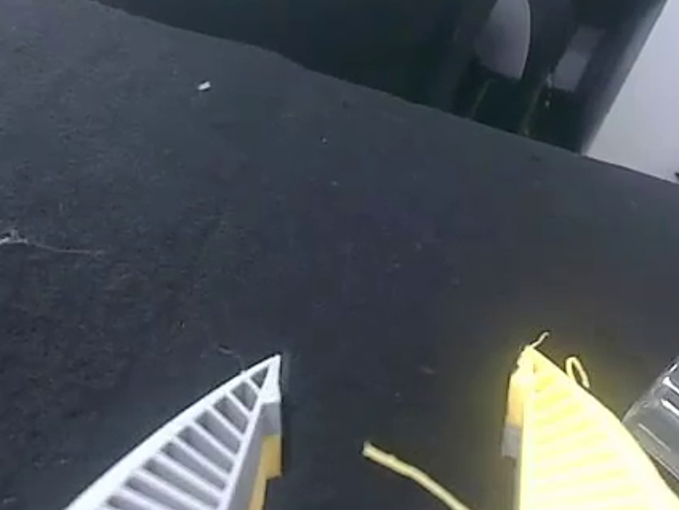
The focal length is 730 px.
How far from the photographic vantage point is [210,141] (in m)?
0.367

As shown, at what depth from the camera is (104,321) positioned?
10.56 inches

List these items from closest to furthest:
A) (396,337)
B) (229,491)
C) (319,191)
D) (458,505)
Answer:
(229,491), (458,505), (396,337), (319,191)

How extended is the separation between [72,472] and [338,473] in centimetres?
8.2

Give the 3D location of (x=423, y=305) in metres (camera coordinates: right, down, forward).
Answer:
(0.036, 0.022, 0.310)

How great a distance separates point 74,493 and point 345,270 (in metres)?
0.142

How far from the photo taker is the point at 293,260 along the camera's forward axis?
313 millimetres

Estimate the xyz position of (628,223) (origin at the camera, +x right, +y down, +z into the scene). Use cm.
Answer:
(15.9, -1.7, 39.3)

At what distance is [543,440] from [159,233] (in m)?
0.230

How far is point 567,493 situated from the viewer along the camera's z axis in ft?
0.314

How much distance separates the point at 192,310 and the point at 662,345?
8.19 inches

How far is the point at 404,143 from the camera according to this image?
1.326 ft

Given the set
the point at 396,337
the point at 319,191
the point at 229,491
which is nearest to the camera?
the point at 229,491

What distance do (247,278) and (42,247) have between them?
0.080 meters

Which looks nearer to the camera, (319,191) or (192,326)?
(192,326)

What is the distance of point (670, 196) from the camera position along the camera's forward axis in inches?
16.67

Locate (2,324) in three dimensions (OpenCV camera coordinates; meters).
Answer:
(-0.117, 0.024, 0.258)

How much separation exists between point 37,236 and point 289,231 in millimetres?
103

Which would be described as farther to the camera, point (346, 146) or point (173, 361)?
point (346, 146)

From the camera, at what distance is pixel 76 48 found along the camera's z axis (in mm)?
405

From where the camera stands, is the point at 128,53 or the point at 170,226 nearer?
the point at 170,226

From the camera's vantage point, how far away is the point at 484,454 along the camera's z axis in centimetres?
25.8

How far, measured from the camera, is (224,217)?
12.83 inches
